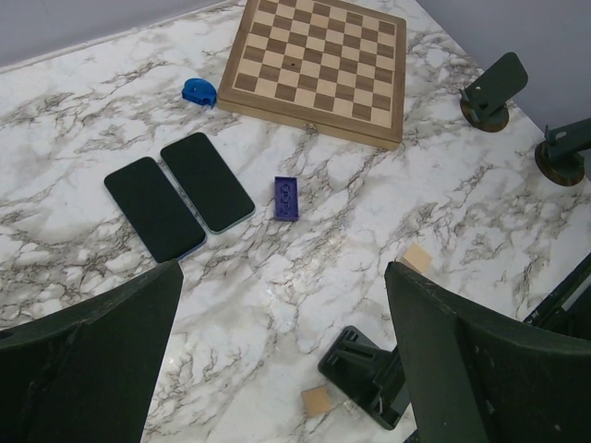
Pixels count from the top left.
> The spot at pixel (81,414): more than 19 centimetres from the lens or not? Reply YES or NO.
NO
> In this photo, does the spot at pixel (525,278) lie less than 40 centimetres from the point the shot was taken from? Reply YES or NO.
NO
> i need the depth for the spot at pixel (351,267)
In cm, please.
about 49.4 centimetres
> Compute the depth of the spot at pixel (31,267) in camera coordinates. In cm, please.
about 42.0 centimetres
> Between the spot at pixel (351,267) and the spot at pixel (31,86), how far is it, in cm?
about 51.7 centimetres
